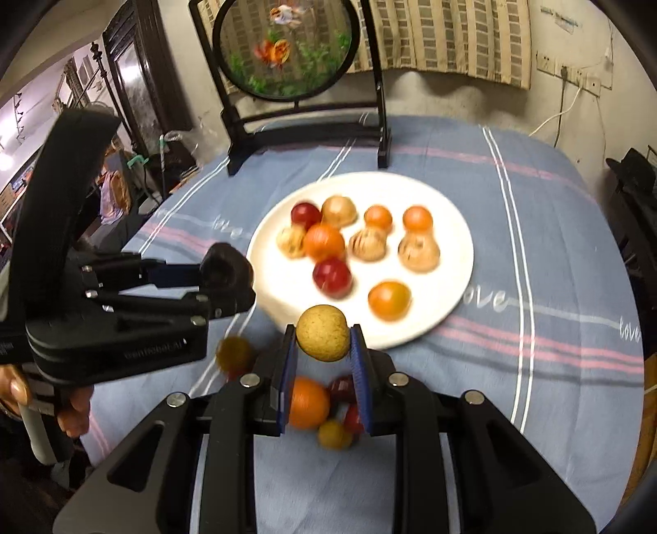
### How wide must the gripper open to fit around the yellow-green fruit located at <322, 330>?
Roughly 2.4 centimeters.

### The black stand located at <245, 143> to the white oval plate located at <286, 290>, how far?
Estimated: 43.8 centimeters.

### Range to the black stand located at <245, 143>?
I'd say 53.2 centimeters.

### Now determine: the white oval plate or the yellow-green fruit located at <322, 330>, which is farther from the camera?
The white oval plate is deeper.

